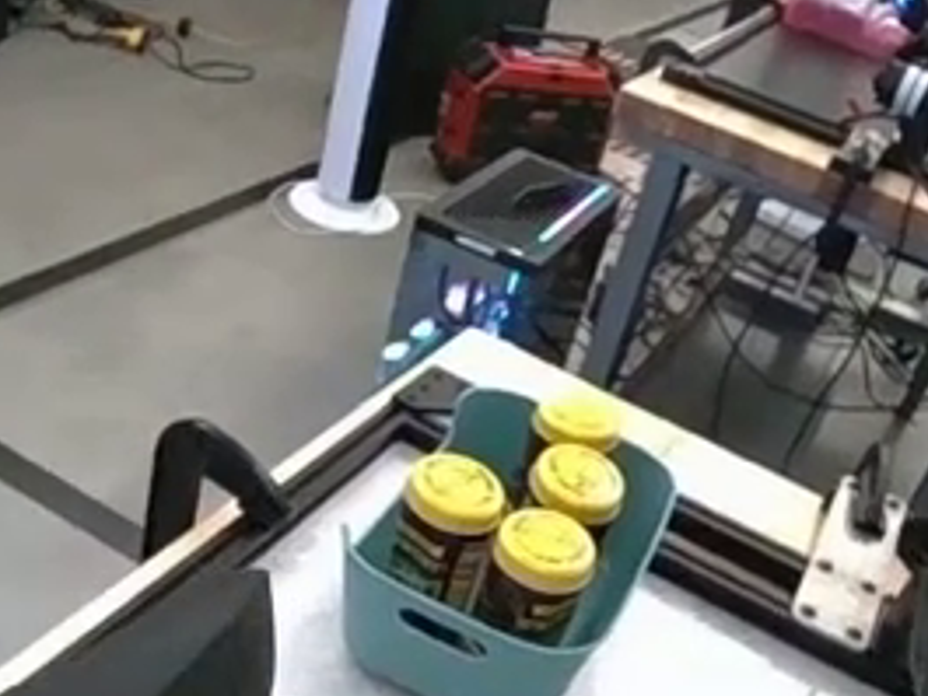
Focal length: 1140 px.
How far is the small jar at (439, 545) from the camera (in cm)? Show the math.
Physical size ~ 7.0 cm
Edges: (424, 593), (468, 460)
Apparent size = sqrt((468 - 424)**2 + (593 - 460)**2) = 140 px
Distance = focal length * physical size / apparent size = 1140 * 7.0 / 140 = 57.0 cm
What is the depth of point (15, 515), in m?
1.823
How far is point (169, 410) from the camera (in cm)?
214.8
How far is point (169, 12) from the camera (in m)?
4.073
